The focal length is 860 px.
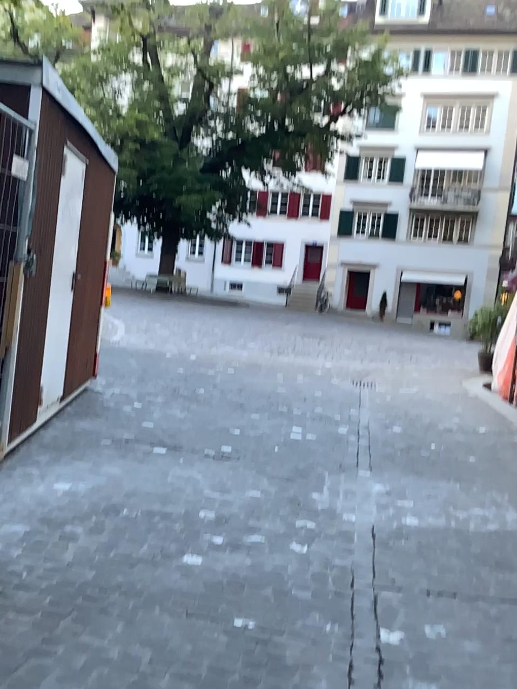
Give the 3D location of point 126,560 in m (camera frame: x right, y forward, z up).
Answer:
(-0.59, 3.83, -0.98)

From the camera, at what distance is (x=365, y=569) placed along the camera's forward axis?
4.07 meters

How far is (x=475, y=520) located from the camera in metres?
4.89

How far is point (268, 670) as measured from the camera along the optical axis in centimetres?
295

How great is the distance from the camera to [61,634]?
302cm

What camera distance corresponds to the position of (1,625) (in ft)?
9.85

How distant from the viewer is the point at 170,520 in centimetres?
448

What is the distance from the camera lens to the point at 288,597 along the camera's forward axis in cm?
364

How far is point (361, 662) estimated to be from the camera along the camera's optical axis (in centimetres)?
312

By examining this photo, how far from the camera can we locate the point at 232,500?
4934 millimetres
